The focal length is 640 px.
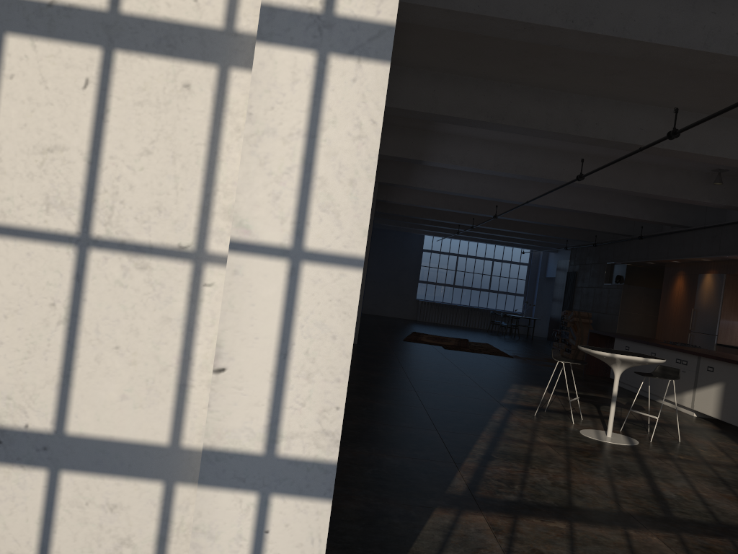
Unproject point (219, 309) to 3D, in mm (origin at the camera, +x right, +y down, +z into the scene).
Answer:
(-561, 60, 2028)

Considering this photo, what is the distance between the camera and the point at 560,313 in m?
24.0

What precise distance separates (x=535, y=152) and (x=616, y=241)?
7.12m

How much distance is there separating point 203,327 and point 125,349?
0.83 ft

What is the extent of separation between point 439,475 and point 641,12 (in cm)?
384

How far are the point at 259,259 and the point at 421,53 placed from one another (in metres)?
5.91

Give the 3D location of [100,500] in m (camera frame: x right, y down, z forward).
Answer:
(-0.93, 0.66, 2.01)

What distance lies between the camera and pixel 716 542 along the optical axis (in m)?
4.06

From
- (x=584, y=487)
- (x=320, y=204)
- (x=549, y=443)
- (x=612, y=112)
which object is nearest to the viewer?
(x=320, y=204)

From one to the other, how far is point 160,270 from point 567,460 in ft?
15.2

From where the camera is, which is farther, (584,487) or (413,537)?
(584,487)

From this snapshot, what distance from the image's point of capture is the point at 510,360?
14.5m

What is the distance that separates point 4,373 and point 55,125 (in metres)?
0.79

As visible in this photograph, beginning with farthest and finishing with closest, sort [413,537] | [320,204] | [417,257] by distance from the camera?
1. [417,257]
2. [413,537]
3. [320,204]

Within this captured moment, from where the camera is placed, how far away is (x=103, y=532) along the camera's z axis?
2.02 m

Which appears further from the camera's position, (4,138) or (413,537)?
(413,537)

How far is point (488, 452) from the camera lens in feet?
18.4

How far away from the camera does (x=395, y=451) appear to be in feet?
17.2

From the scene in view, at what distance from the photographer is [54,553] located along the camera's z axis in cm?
201

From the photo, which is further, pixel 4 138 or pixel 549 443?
pixel 549 443

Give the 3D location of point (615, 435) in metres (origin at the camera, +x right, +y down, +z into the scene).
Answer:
(2.46, 1.62, 7.17)

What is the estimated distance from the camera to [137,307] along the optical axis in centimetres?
201

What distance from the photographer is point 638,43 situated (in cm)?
498
